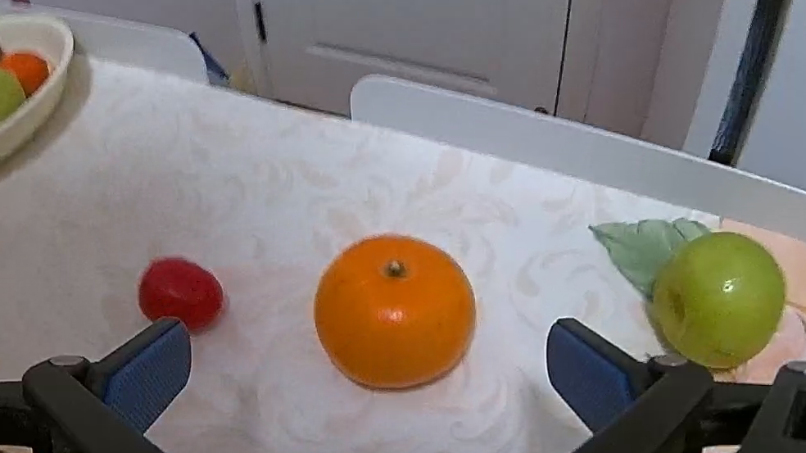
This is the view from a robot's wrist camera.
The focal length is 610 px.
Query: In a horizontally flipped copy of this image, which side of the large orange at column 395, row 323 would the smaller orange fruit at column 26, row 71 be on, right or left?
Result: Right
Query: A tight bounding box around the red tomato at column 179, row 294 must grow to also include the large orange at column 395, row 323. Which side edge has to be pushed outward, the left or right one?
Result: Right
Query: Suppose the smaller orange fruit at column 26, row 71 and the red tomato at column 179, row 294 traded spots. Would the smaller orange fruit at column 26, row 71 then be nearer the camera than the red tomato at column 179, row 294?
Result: Yes
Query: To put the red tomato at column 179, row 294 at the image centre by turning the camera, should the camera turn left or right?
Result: Left
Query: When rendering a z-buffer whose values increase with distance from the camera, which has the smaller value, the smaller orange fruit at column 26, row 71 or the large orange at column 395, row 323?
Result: The large orange
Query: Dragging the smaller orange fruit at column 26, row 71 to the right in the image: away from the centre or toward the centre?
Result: Toward the centre
